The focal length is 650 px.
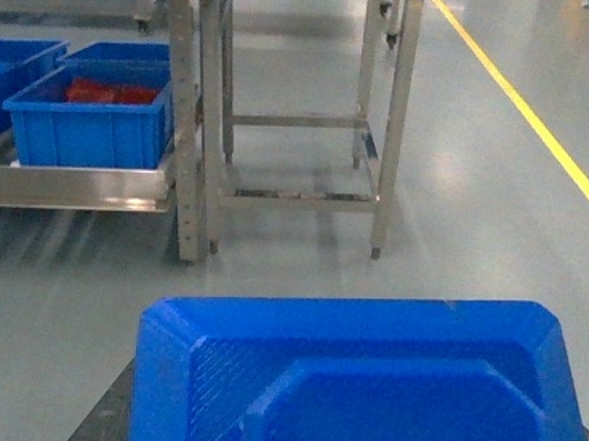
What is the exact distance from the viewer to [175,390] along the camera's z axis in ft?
0.216

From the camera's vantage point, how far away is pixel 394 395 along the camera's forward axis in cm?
6.5

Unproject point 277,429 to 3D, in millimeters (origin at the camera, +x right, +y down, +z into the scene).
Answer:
(-2, 20, 63)

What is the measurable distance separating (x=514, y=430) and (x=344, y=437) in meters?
0.017

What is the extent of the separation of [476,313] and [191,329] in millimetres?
31

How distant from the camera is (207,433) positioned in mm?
64

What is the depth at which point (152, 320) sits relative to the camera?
68 mm

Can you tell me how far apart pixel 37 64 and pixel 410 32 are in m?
1.174

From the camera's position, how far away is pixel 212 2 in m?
1.506

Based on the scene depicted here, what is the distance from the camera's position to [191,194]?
1693 millimetres

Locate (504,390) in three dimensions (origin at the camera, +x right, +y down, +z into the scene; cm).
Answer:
(2.1, 1.7, 6.7)

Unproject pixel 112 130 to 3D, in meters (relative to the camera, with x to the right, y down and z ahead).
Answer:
(-0.419, -0.208, 1.487)

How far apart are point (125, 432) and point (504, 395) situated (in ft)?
0.129

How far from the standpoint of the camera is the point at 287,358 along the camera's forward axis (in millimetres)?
66

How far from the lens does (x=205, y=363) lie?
2.60 inches

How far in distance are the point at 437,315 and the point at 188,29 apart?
1463 mm

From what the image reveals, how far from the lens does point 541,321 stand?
0.246ft
